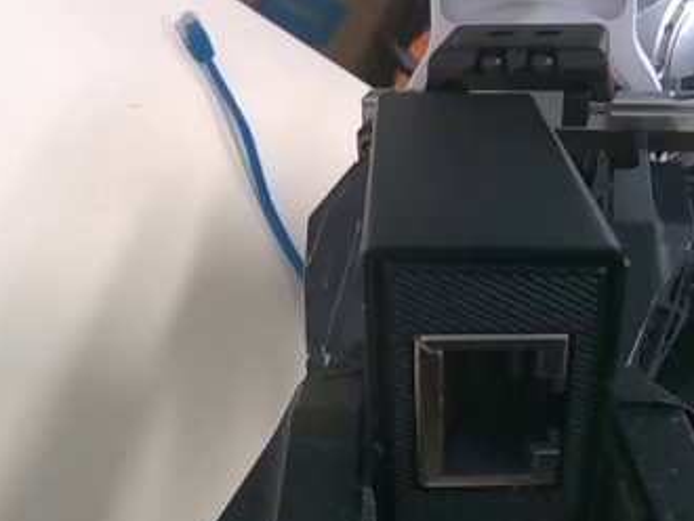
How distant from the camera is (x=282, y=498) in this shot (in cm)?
6.9

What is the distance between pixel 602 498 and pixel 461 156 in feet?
0.124

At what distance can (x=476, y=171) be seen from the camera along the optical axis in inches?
3.29

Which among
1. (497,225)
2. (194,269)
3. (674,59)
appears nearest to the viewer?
(497,225)

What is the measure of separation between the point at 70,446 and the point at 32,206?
0.106 m

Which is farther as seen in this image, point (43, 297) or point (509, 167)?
point (43, 297)

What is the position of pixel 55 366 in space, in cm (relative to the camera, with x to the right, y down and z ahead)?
(-9.1, 3.4, 26.5)

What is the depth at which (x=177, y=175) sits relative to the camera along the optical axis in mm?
396

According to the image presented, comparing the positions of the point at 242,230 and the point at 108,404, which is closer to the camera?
the point at 108,404

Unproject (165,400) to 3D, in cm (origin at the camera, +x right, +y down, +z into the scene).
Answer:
(-6.1, 4.8, 28.3)

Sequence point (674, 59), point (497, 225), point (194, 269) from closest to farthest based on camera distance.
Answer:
point (497, 225) < point (674, 59) < point (194, 269)

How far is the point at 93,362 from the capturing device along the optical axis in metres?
0.277

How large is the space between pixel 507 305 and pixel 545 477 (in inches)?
0.70

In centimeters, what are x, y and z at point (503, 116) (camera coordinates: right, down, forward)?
(2.0, -1.8, 10.4)

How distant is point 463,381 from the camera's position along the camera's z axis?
71 millimetres

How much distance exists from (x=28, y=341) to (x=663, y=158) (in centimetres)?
19.5

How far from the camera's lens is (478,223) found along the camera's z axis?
7.1 cm

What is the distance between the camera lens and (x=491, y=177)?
0.082m

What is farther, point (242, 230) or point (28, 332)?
point (242, 230)

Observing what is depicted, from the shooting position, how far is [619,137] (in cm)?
16.1

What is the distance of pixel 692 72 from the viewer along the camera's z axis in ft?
0.892

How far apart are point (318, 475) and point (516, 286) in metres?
0.023
